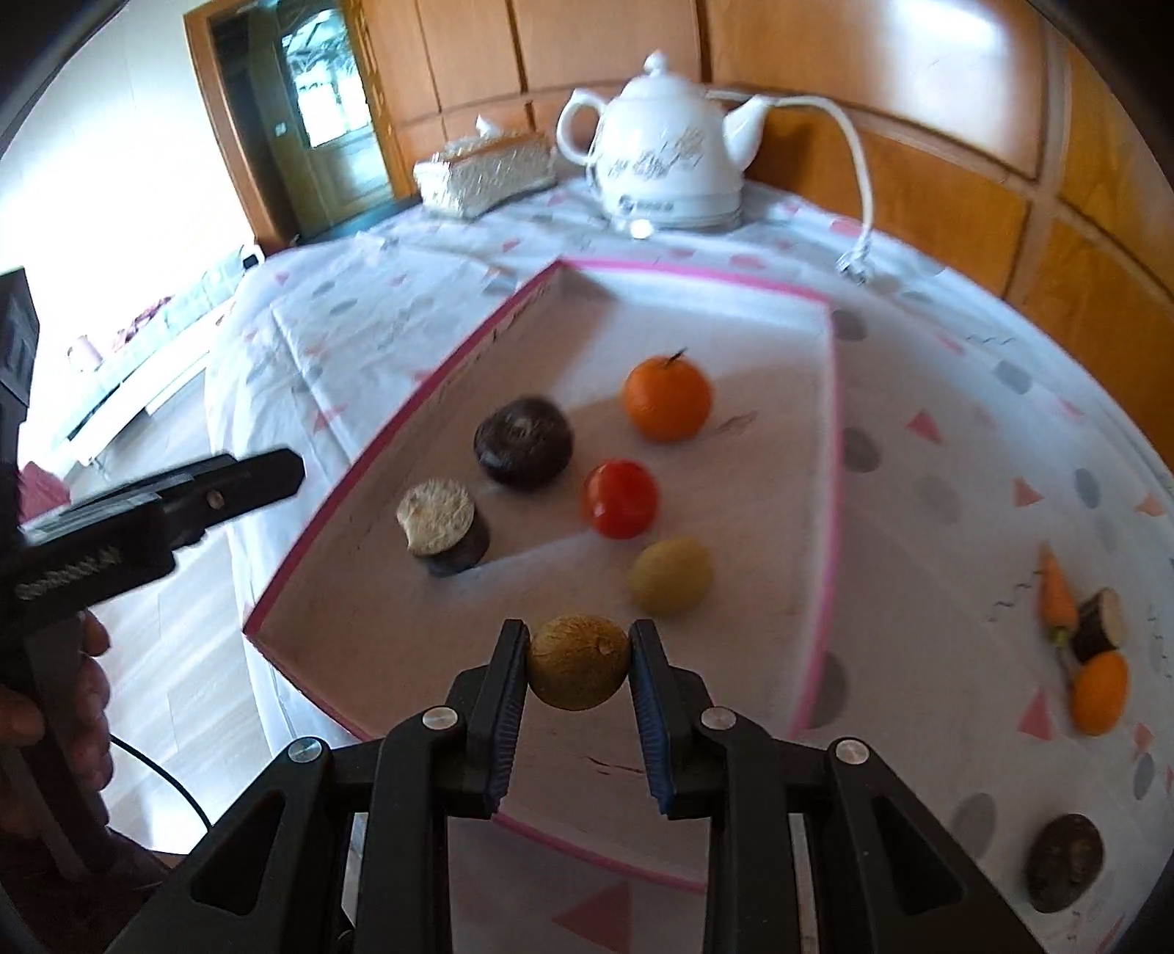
**If you kept only the pixel columns with index above width / 2, would the part of the pink-edged tray located at (356, 624) still be visible?
(1) no (2) yes**
(1)

**Reading the photo right to left like a line of Arabic text, do you come to the pink-edged tray located at (356, 624) before or after the photo's centre?
(1) before (2) after**
(2)

